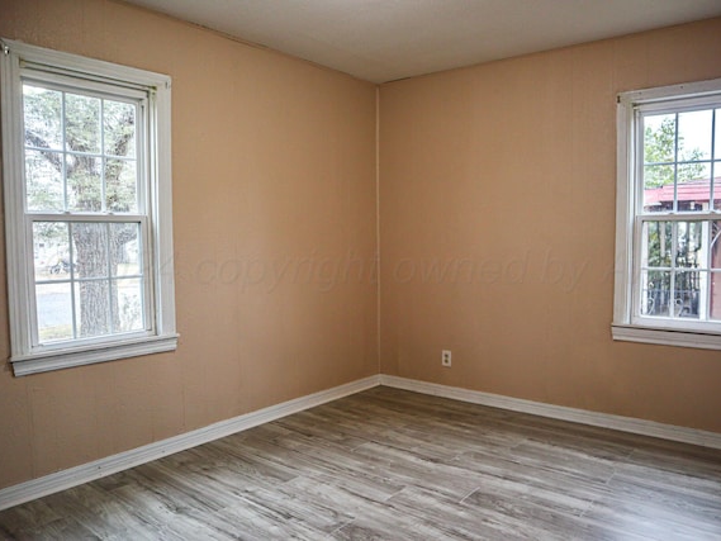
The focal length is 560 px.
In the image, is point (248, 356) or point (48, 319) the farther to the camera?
point (248, 356)

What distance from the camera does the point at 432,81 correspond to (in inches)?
181

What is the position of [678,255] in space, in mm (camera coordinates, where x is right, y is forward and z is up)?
(2074, 3619, 99)

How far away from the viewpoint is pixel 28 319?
9.43 ft

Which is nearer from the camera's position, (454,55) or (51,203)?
(51,203)

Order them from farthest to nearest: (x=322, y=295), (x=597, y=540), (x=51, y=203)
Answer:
(x=322, y=295) → (x=51, y=203) → (x=597, y=540)

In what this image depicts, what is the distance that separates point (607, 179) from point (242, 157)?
250cm

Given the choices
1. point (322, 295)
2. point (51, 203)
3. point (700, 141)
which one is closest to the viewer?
point (51, 203)

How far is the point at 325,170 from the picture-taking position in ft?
14.8

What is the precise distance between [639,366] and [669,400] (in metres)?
0.27

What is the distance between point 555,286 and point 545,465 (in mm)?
1365

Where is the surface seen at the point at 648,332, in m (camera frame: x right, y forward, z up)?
(1.90, 3.67, -0.41)

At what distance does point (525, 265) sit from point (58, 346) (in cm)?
311

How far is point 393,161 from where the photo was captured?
4.90 m

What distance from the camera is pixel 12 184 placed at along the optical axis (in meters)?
2.79

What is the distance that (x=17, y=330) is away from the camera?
2.82 metres

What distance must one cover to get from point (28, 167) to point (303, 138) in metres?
1.95

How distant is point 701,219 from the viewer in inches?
138

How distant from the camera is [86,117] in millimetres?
3114

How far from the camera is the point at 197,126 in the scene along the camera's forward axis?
3575mm

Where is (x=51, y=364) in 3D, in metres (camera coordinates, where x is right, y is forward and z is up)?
(-1.61, 2.94, -0.49)

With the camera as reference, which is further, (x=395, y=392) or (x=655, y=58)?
(x=395, y=392)

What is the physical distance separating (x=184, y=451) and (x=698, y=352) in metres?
3.29
